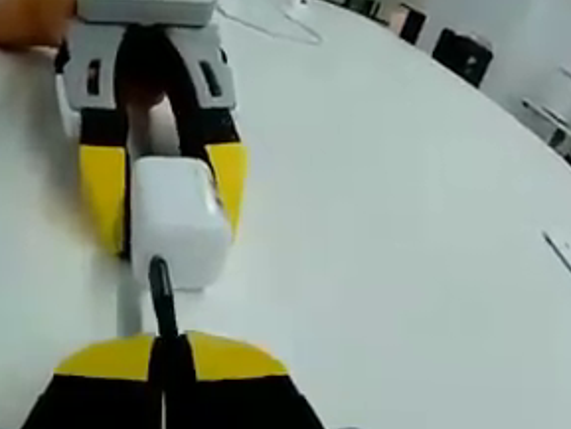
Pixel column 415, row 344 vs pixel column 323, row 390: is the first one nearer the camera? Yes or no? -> no
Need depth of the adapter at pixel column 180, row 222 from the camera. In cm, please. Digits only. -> 15.2
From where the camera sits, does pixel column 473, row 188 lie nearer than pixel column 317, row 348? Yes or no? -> no
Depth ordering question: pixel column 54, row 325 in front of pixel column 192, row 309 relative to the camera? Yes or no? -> yes
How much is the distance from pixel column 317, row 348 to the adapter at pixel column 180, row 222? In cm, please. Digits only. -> 8.2
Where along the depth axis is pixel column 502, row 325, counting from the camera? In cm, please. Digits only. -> 24.9
